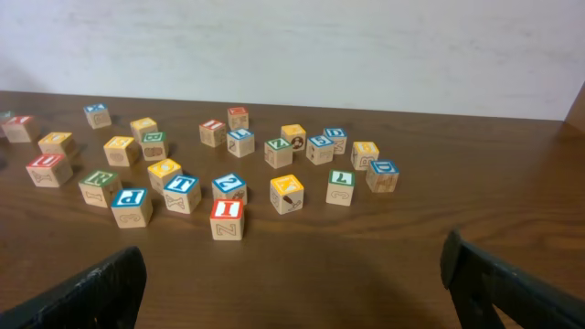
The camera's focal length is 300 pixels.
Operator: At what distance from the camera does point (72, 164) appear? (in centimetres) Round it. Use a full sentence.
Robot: The z-distance from the camera to point (72, 164) is 40 centimetres.
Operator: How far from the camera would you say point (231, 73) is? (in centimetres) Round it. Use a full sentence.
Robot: Looking through the camera, point (231, 73) is about 57 centimetres away.
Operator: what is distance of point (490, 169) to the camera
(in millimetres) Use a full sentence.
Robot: Point (490, 169) sits 438 millimetres from the camera.
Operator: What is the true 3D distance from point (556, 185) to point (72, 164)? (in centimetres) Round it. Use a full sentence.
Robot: The actual distance between point (556, 185) and point (72, 164) is close to 67 centimetres.
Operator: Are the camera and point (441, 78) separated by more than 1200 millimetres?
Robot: no
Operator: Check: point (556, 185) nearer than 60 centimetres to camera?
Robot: yes
